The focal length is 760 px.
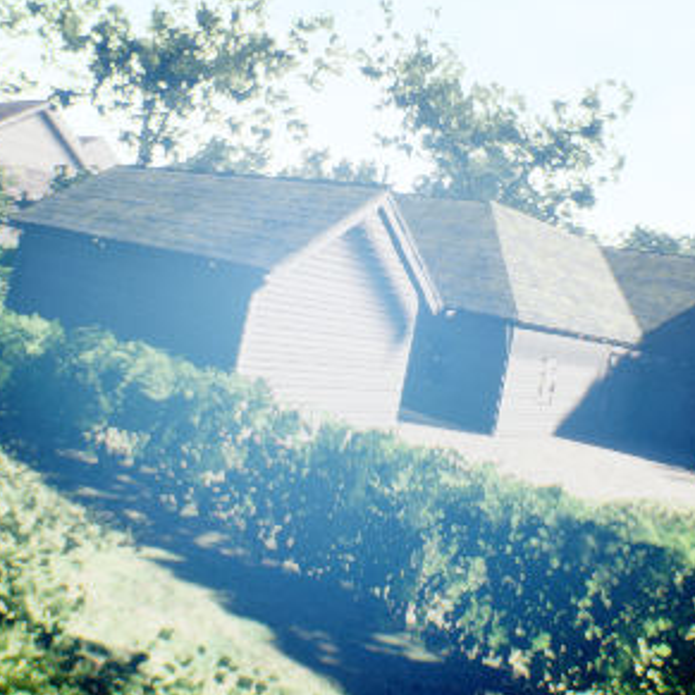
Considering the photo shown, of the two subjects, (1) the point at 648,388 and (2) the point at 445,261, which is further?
(1) the point at 648,388

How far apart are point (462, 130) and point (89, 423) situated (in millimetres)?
40350

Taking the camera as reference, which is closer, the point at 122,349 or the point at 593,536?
the point at 593,536

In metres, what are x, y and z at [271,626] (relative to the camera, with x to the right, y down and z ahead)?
(-0.69, 2.59, 7.95)

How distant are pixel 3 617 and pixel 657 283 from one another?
3120cm

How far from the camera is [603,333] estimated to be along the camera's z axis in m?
26.8

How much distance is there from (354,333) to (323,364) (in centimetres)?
109

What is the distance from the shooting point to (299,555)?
9.36 metres

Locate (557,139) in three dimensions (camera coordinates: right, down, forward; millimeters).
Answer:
(15450, -15269, 53367)

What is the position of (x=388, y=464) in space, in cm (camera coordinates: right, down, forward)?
(50, 128, 915)

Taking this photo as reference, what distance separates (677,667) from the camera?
6259 mm

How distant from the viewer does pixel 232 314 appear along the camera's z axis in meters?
15.5

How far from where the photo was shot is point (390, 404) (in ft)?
62.1

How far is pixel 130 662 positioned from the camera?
21.5 ft

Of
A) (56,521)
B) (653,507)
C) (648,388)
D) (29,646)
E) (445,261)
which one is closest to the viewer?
(29,646)

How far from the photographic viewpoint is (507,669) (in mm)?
8195

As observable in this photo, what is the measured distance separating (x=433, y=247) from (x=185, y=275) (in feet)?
41.9

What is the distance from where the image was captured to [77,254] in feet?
65.0

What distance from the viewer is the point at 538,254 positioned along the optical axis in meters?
28.5

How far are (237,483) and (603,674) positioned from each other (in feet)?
15.6

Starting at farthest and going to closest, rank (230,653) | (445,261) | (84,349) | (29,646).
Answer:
(445,261), (84,349), (230,653), (29,646)

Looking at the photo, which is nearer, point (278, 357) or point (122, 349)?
point (122, 349)

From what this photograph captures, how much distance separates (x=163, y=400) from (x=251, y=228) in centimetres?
639
